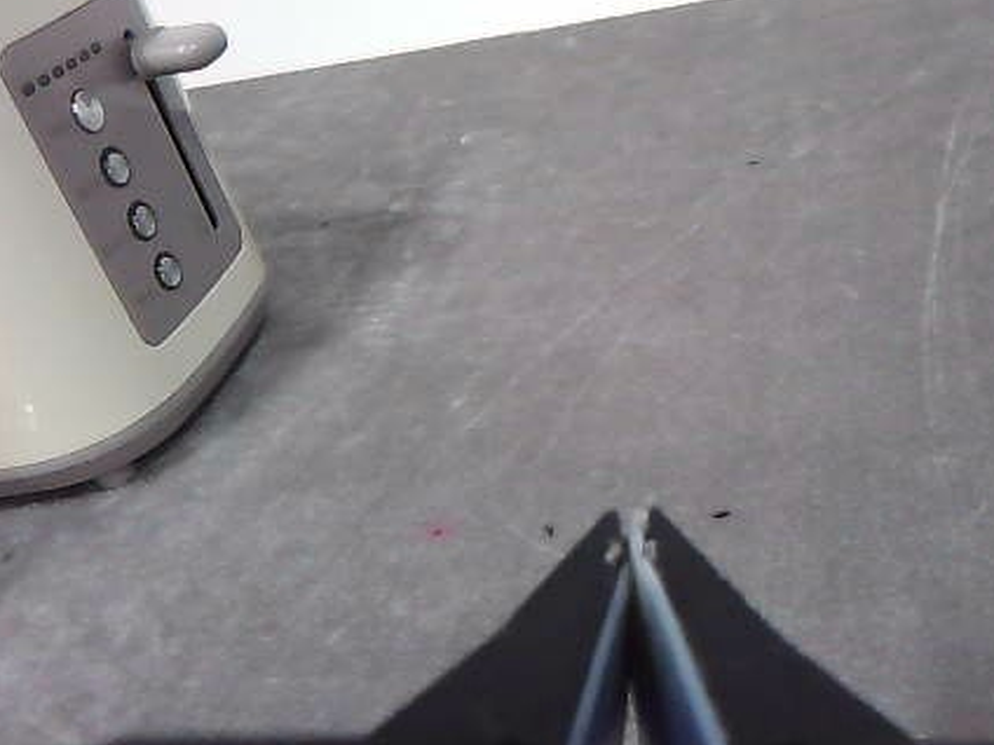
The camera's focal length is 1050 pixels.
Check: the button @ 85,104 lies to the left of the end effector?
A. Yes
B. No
A. Yes
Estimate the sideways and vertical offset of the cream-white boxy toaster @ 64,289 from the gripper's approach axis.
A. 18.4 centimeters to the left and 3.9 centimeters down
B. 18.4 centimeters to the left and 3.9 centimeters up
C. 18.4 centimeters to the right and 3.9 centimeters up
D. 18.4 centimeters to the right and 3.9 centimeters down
A. 18.4 centimeters to the left and 3.9 centimeters down
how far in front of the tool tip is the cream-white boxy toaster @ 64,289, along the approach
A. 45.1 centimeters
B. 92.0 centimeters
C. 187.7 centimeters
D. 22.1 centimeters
D. 22.1 centimeters
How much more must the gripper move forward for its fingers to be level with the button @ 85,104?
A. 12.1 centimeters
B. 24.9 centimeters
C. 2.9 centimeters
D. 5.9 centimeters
B. 24.9 centimeters
